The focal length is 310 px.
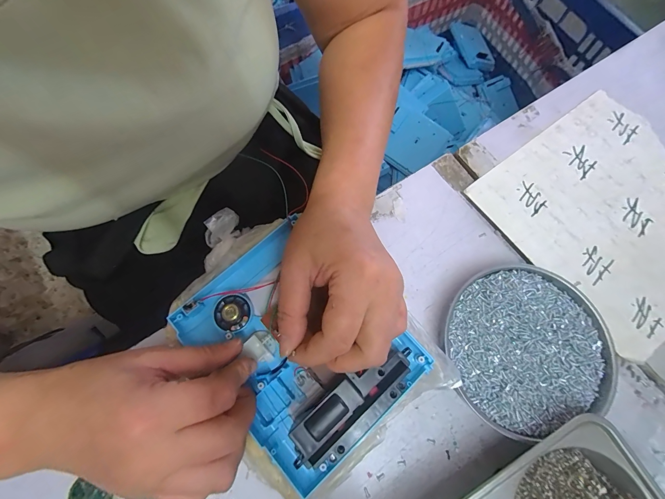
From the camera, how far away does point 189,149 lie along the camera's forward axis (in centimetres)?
23.6

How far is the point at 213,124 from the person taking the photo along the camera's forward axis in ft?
0.758

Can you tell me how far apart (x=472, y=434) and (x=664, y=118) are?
15.96 inches

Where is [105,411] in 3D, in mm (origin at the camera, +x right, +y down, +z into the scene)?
(-116, 82, 157)

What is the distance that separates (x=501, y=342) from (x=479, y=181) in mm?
157

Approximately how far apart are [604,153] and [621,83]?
105mm

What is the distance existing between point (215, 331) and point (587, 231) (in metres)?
0.356

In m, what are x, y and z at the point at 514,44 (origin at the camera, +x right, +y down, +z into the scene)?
(0.584, -0.659, 0.989)

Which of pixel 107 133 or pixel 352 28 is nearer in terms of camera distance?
pixel 107 133

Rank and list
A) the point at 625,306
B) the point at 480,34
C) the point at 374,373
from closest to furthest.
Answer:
the point at 374,373
the point at 625,306
the point at 480,34

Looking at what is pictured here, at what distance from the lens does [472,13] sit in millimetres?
1061

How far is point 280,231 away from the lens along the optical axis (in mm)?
265

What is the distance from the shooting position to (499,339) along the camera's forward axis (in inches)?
10.38

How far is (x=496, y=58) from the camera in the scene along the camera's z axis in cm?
106.7

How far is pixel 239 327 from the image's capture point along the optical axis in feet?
0.799

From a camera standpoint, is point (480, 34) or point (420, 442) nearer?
point (420, 442)

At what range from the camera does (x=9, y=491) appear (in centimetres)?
24.2

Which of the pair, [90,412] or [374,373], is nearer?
[90,412]

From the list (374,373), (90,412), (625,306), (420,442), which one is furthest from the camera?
(625,306)

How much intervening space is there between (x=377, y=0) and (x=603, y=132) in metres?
0.282

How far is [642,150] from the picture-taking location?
33.4cm

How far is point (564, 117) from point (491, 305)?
0.789 feet

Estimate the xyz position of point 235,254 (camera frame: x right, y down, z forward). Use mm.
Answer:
(-82, 4, 260)
